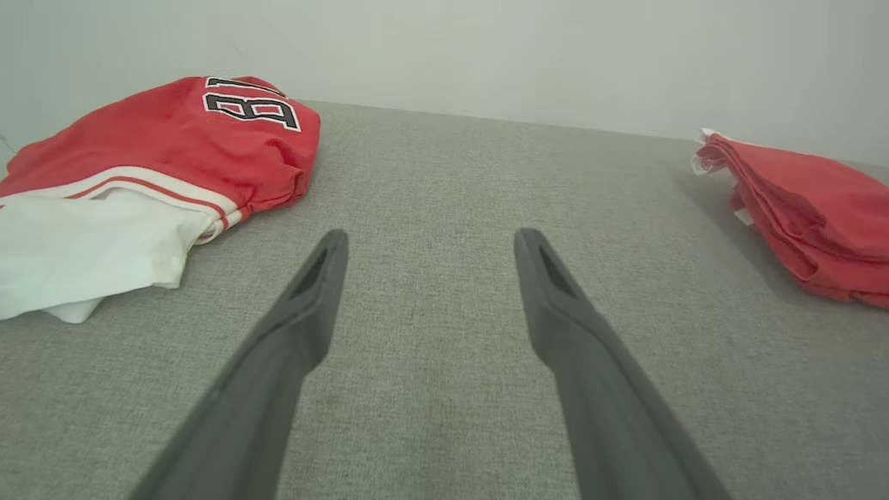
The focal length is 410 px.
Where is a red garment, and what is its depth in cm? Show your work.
Position in the image: (206, 142)
Edges: (33, 143), (312, 167)
Apparent span = √((312 - 33)² + (167 - 143)²) = 280 px
Physical span ≈ 19.3 cm
Depth = focal length · physical span / apparent span = 410 · 19.3 / 280 = 28.3 cm
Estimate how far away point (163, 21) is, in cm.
59.6
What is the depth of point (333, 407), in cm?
18.4
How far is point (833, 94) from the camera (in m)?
0.614
